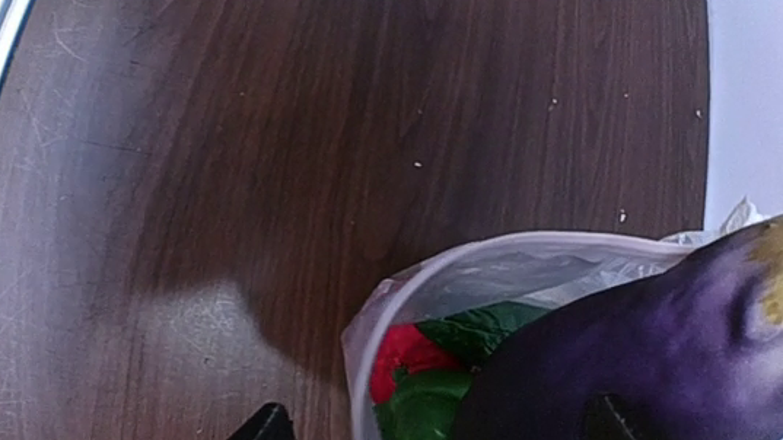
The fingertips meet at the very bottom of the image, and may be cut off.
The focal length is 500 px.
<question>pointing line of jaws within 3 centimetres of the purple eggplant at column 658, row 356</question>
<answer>No.</answer>
